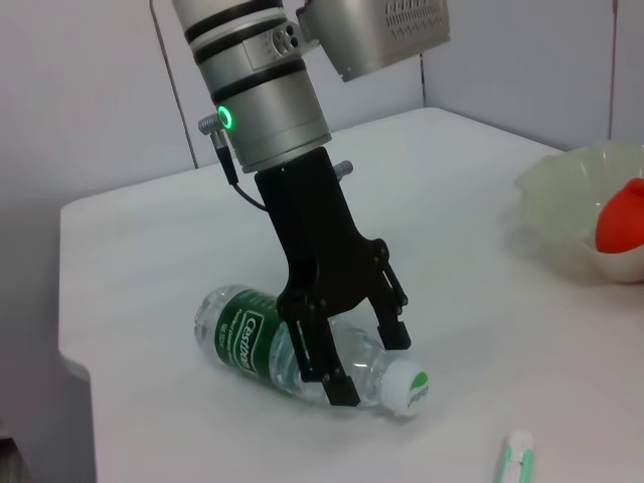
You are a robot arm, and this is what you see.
Between the orange at pixel (623,215) and the white cap at pixel (408,386), how far is it in centimeters?
Answer:
About 24.2 centimeters apart.
What's the camera depth reading for the orange at pixel (623,215) in centimeters?
Answer:
48.3 centimeters.
the camera and the fruit plate at pixel (564,185) more than 110 centimeters apart? (Y/N)
Answer:
N
What is the depth value of the white cap at pixel (408,386) in centimeters?
Answer:
Roughly 37.0 centimeters.
How do pixel (278,420) and pixel (420,35) compare, which is closer to the camera?
Answer:
Pixel (420,35) is the nearer one.
Please tell me the depth of pixel (60,309) as seen from the camera. (in centimeters)
Answer:
The depth is 60.0 centimeters.
Estimate the camera's range to pixel (419,422). (in centimeters)
Answer:
Roughly 39.1 centimeters.
Range to pixel (315,170) in centimeters?
Answer:
Maybe 33.1 centimeters.
